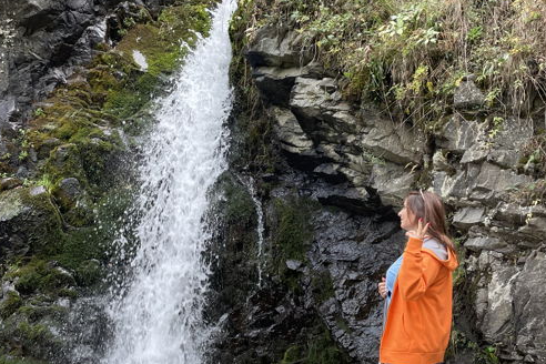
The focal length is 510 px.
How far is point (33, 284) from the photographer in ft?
19.6

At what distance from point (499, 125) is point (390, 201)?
142 cm

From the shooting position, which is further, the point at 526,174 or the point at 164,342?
the point at 164,342

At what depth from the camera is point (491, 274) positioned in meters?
4.54

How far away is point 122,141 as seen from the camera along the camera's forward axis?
7.21 meters

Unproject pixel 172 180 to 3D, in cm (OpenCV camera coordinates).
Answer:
(-139, -2, 704)

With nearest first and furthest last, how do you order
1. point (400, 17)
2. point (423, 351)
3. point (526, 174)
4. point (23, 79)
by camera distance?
point (423, 351) < point (526, 174) < point (400, 17) < point (23, 79)

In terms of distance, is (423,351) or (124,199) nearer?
(423,351)

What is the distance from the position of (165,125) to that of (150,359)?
328cm

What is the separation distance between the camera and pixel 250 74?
25.0 feet

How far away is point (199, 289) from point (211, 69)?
12.2 ft

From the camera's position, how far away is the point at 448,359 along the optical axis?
476cm

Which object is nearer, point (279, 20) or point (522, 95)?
point (522, 95)

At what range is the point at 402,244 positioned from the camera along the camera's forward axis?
5894 millimetres

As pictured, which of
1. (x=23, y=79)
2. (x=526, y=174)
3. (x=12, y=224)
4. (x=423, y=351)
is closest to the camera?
(x=423, y=351)

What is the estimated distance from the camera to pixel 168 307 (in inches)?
245

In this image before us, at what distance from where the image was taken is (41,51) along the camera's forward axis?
830cm

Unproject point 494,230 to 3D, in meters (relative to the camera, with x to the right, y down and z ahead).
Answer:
(1.92, 0.42, 4.51)

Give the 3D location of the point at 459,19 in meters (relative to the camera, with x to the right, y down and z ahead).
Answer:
(1.86, -1.62, 5.09)

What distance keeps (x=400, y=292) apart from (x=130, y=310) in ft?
13.2

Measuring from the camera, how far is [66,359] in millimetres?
5558

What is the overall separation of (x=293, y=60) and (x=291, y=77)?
0.24 m

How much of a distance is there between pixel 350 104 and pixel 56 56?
5308mm
